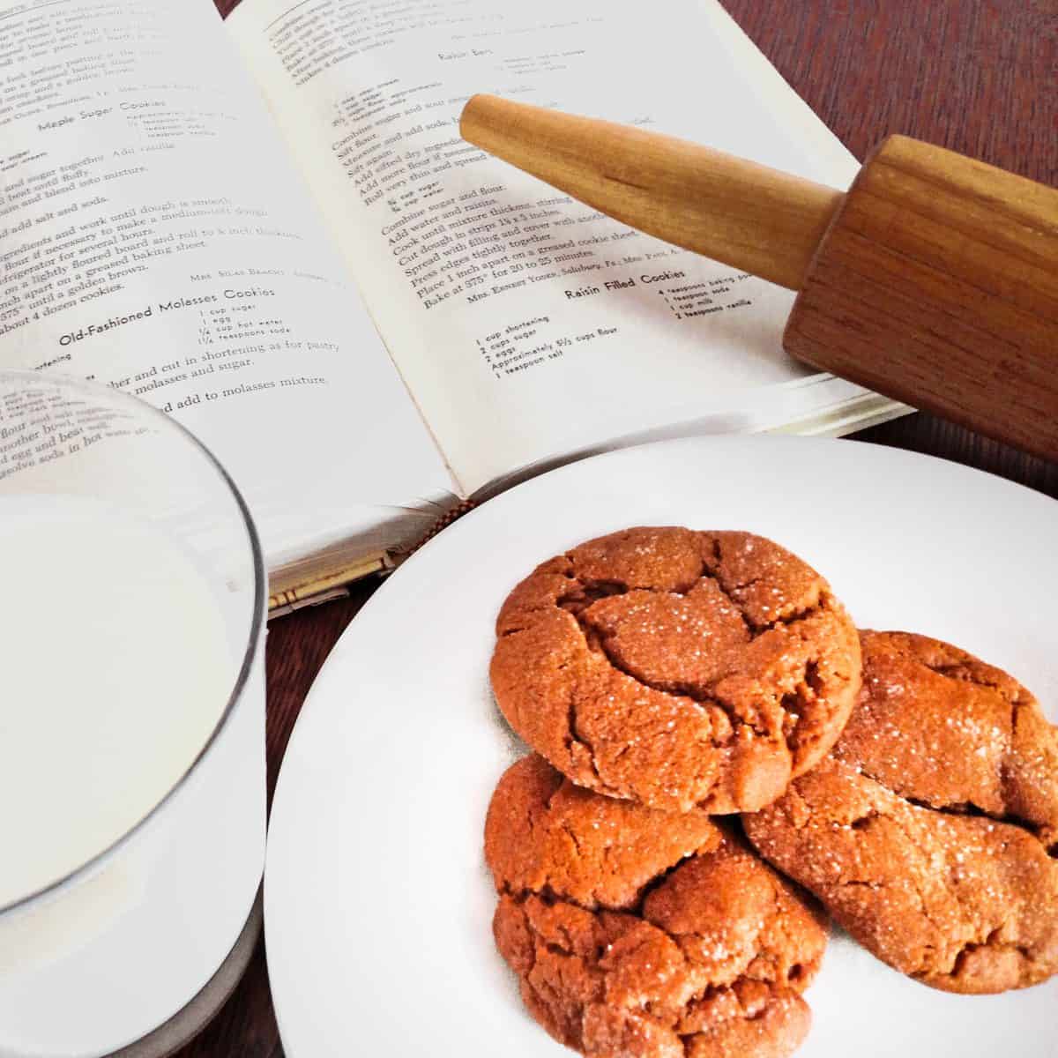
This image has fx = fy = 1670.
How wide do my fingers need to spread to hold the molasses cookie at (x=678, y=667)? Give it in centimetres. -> Approximately 7.4 cm.
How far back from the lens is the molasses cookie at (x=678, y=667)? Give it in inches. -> I'd say 13.4 in.
